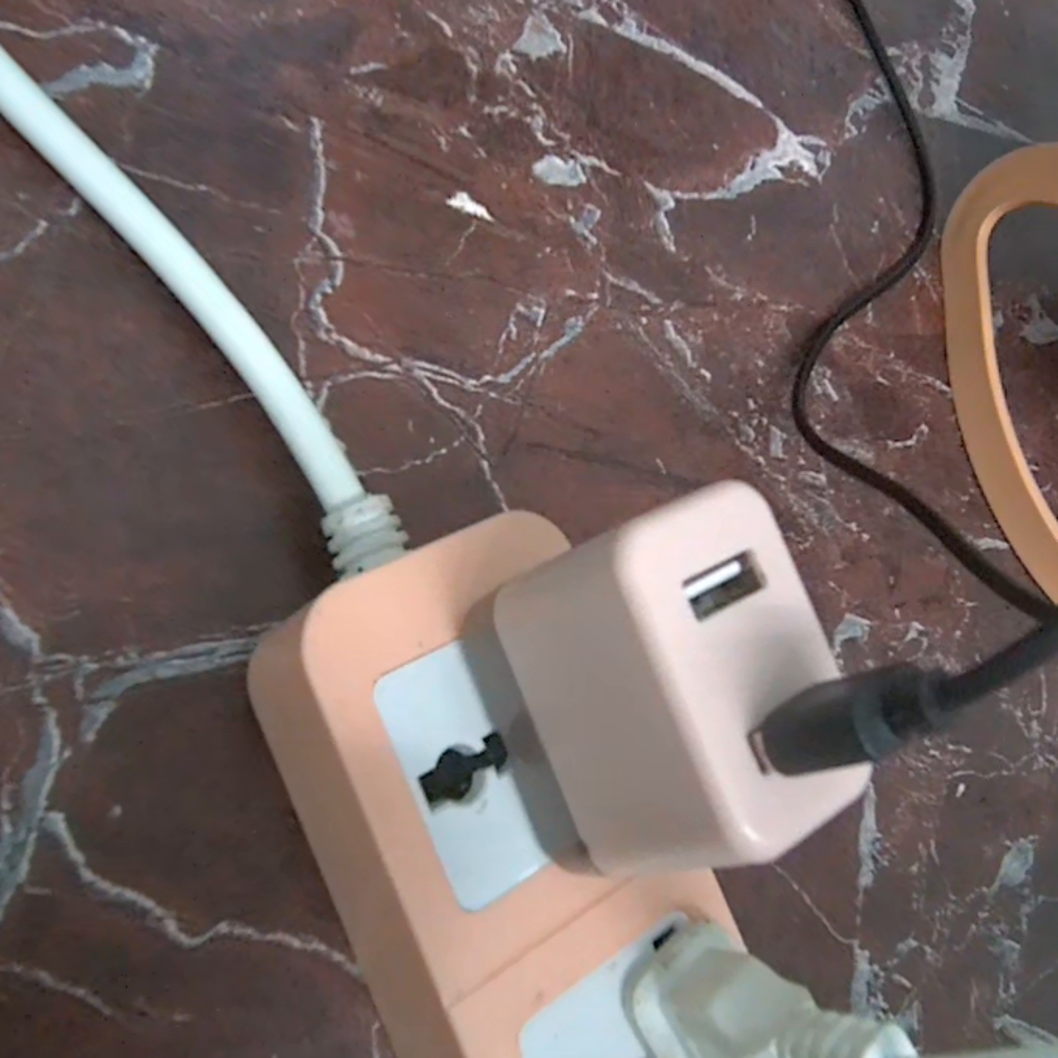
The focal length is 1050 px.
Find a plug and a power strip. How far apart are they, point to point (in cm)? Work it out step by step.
Plug: at (662, 636), depth ~ 11.8 cm
Power strip: at (496, 940), depth ~ 14.8 cm
Difference across the image ~ 4.7 cm
Depth difference = 14.8 - 11.8 = 3.0 cm
Straight-line distance = sqrt(difference across the image**2 + depth difference**2) = sqrt(4.7**2 + 3.0**2) = 5.6 cm
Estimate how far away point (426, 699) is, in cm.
15.1
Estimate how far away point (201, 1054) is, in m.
0.155
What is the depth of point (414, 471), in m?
0.195
